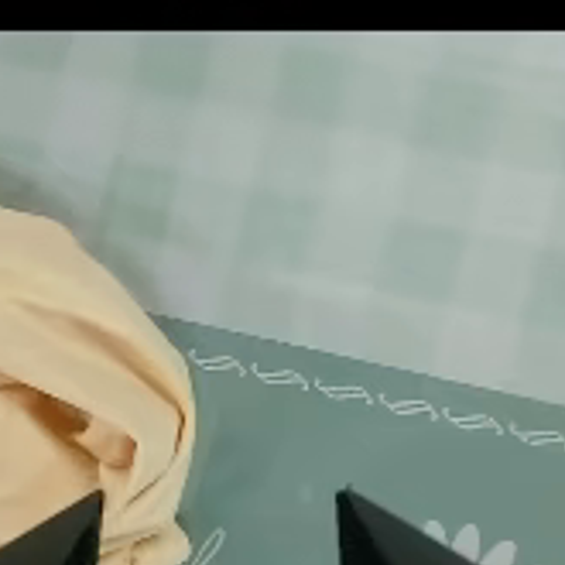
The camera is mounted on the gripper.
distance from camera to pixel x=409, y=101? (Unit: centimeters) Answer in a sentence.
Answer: Pixel x=409, y=101 appears at a camera distance of 43.9 cm.
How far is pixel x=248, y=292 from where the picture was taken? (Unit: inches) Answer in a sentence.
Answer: Pixel x=248, y=292 appears at a camera distance of 16.9 in.
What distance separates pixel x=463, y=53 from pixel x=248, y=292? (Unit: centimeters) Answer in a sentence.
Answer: The direct distance between pixel x=463, y=53 and pixel x=248, y=292 works out to 17.0 cm.
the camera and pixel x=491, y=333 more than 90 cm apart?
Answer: No
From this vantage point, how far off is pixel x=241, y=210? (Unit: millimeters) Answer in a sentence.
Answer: The camera is separated from pixel x=241, y=210 by 435 mm.
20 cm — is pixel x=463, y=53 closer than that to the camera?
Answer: No
